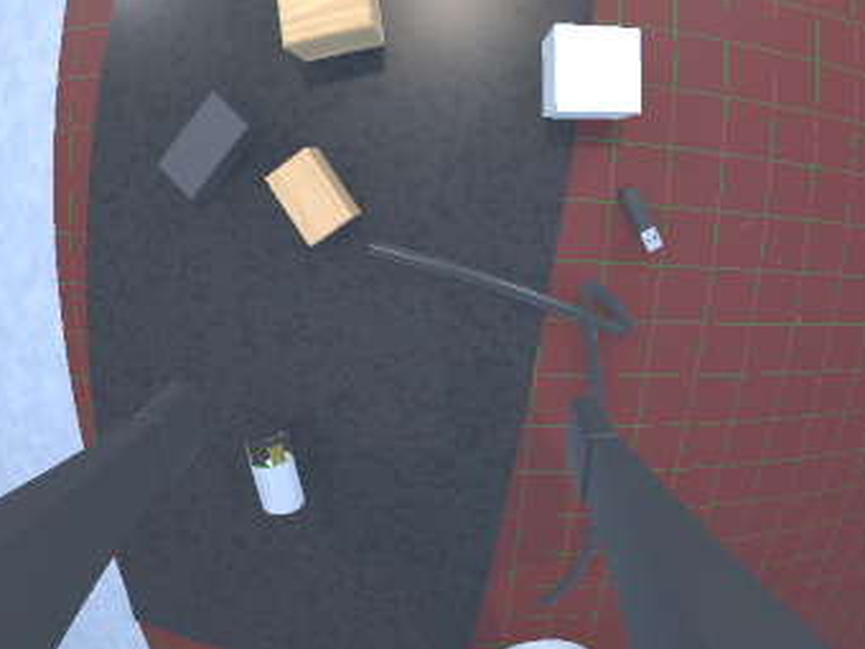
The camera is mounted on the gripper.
end effector centering move for the block at 329,3	Left 3.8 centimetres / up 13.2 centimetres.
jaw tips to the plug forward along the tool axis	15.5 centimetres.
jaw alignment to the battery	Left 8.5 centimetres / down 10.5 centimetres.
claw alignment to the block at 209,146	Left 10.6 centimetres / up 7.0 centimetres.
